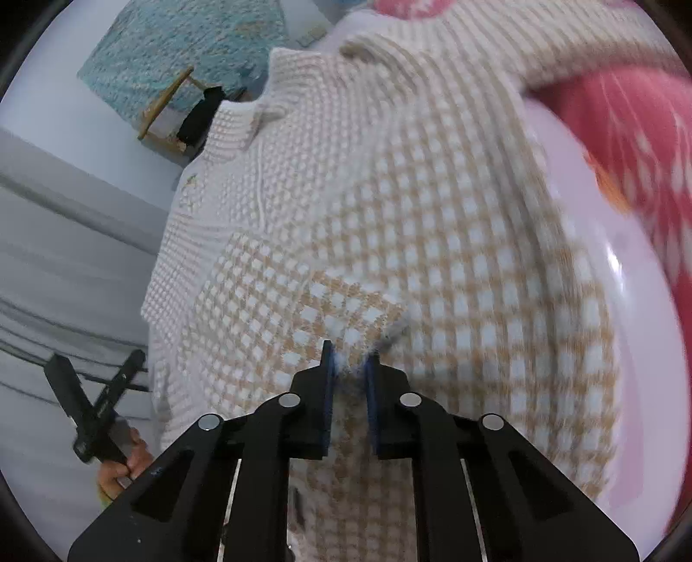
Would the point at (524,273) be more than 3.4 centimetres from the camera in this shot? Yes
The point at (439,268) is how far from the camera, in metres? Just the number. 0.099
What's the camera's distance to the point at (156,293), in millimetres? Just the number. 275
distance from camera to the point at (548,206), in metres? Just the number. 0.071
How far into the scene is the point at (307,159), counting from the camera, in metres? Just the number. 0.179
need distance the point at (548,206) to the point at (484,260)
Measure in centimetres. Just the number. 3.2
